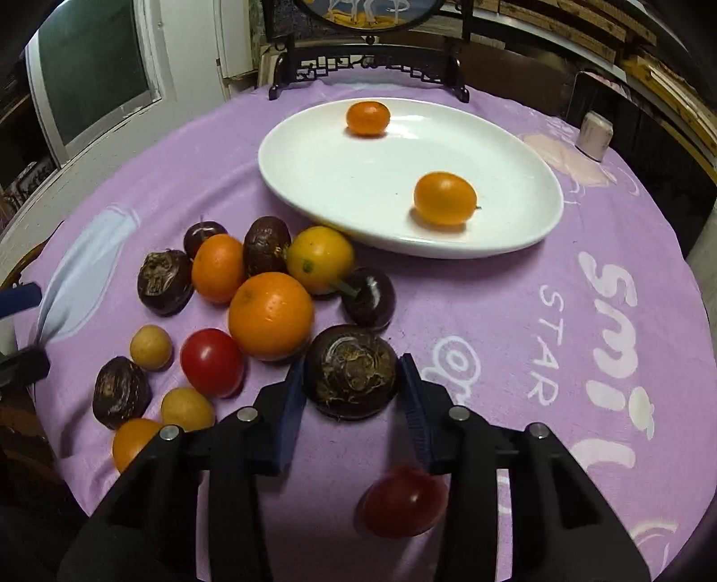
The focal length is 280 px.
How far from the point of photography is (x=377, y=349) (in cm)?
11.0

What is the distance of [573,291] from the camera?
153 mm

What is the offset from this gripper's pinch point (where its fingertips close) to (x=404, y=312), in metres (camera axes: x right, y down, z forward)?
(0.025, -0.026, 0.015)

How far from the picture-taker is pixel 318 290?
0.436 ft

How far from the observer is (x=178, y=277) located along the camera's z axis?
138mm

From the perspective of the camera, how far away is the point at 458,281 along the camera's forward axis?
0.157 m

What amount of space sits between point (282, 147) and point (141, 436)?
23.2 centimetres

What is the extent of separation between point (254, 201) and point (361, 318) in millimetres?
140

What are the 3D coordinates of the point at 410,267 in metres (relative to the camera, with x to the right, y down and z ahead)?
(0.033, -0.014, 0.162)

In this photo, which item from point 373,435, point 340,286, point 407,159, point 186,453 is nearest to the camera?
point 186,453

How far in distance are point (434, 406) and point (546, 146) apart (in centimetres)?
43.8

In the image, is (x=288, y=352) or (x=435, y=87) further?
(x=435, y=87)

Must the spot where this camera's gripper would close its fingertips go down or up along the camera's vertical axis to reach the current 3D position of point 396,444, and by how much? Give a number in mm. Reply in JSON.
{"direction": "down", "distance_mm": 30}

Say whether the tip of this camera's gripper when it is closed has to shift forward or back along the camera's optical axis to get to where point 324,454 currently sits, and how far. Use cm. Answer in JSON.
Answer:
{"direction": "back", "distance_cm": 2.6}

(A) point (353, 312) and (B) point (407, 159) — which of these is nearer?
(A) point (353, 312)

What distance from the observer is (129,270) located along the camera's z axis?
15.7 centimetres

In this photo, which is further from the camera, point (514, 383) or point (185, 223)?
point (185, 223)

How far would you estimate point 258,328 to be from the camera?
0.106 meters

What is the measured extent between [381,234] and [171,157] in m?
0.334

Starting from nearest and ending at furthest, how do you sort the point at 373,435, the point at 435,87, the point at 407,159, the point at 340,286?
1. the point at 373,435
2. the point at 340,286
3. the point at 407,159
4. the point at 435,87

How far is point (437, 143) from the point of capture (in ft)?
0.829

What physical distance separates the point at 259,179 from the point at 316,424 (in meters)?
0.200

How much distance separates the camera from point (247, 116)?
1.142 ft

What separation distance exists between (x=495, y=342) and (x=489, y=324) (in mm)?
11

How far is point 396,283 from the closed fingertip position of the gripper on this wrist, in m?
0.054

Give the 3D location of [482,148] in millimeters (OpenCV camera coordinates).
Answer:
(136, -153, 242)

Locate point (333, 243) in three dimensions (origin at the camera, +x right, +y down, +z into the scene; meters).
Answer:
(-0.011, -0.023, 0.131)
